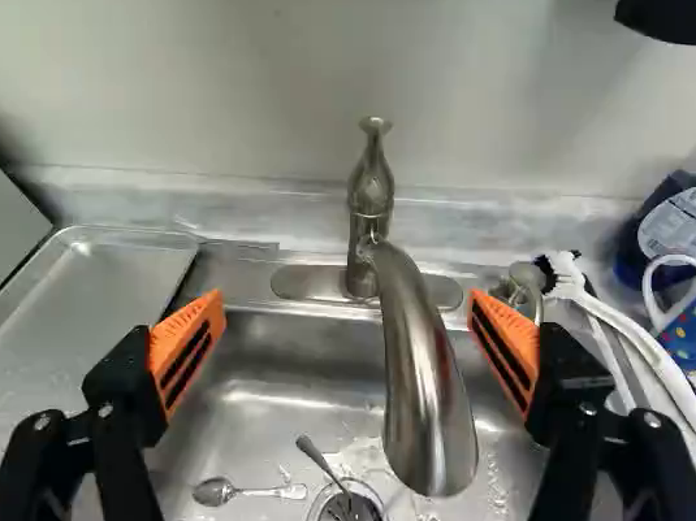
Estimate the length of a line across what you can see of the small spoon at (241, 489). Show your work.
Real size ≈ 15.8 cm
Edge pixels: (192, 494), (304, 484)
Apparent size = √((304 - 192)² + (494 - 484)²) = 112 px
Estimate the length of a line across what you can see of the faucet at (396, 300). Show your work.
Real size ≈ 23.8 cm
Edge pixels: (362, 156), (443, 495)
Apparent size = √((443 - 362)² + (495 - 156)²) = 349 px
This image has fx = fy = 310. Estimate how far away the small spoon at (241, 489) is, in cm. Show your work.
Distance from the camera = focal length · real size / apparent size = 310 · 15.8 / 112 = 43.7 cm
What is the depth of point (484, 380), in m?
0.442
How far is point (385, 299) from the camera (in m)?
0.200
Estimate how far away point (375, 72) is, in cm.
32.8
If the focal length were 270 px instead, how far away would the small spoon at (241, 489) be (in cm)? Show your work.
Distance from the camera = focal length · real size / apparent size = 270 · 15.8 / 112 = 38.1 cm
